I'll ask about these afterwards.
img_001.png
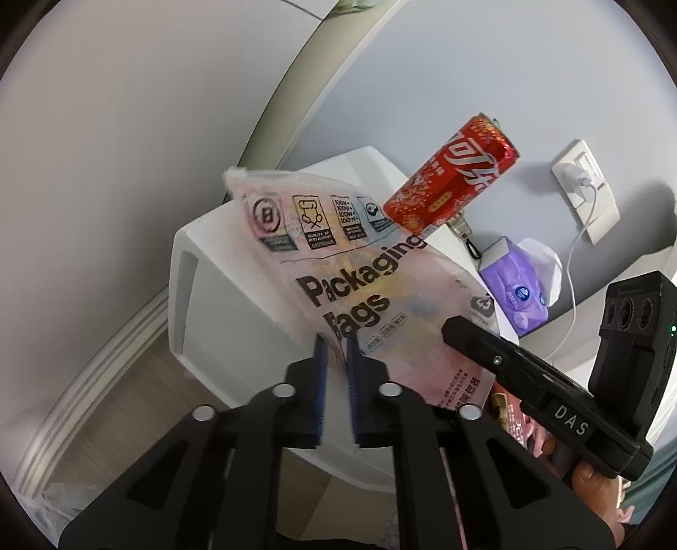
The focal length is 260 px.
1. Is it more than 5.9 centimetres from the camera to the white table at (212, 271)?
Yes
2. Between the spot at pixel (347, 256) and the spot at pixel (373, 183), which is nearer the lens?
The spot at pixel (347, 256)
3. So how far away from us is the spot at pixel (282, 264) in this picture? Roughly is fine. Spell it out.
Fourteen centimetres
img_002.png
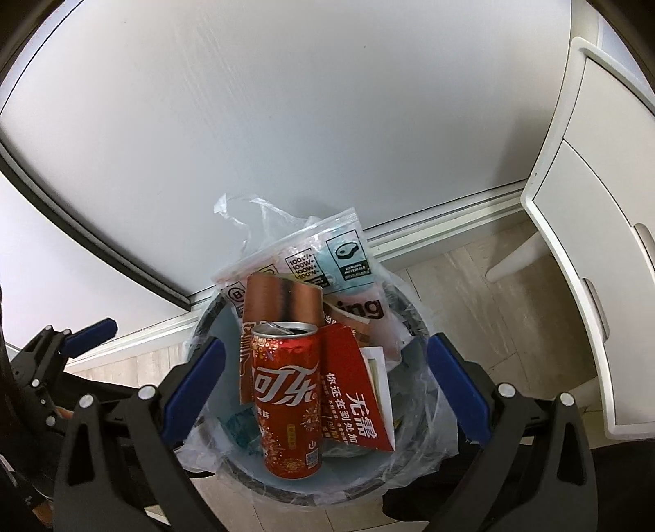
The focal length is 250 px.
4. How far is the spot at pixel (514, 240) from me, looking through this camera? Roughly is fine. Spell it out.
Forty-one centimetres
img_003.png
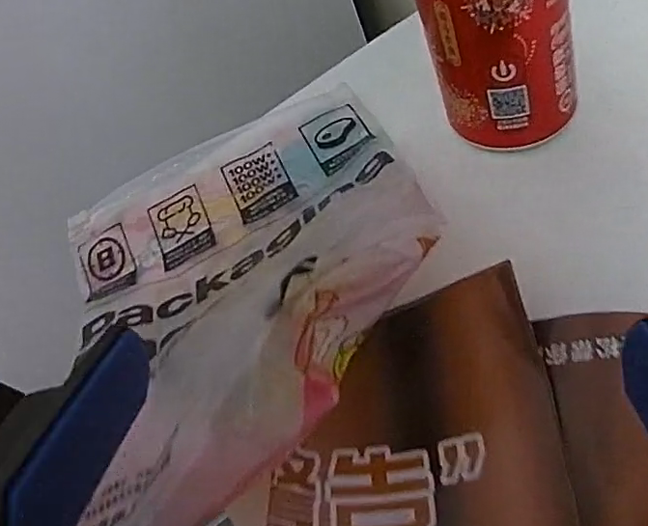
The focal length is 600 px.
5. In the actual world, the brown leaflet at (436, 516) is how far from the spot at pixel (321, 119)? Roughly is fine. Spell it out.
Nineteen centimetres
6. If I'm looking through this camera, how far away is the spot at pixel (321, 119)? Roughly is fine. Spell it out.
Twenty-eight centimetres
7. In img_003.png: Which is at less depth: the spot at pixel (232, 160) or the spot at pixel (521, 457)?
The spot at pixel (521, 457)
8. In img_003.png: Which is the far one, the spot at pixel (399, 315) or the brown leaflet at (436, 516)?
The spot at pixel (399, 315)
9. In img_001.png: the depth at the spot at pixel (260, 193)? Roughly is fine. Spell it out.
Fourteen centimetres
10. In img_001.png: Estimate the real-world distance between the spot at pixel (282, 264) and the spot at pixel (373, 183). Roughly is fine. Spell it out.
Nineteen centimetres
